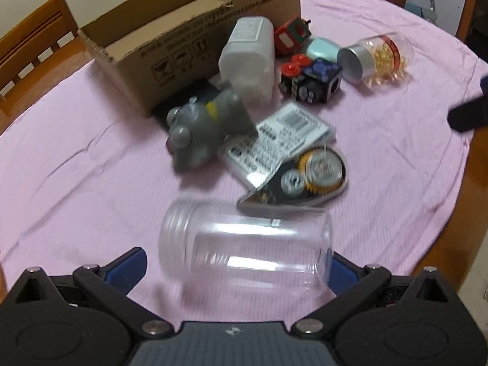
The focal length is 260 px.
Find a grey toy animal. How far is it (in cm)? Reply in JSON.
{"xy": [199, 126], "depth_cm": 18.4}
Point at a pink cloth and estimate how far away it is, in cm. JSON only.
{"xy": [88, 184], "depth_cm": 22.5}
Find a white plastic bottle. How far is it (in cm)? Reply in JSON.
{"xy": [246, 63], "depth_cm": 19.5}
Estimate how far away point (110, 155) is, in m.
0.239
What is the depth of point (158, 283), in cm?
16.9
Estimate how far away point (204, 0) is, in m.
0.395
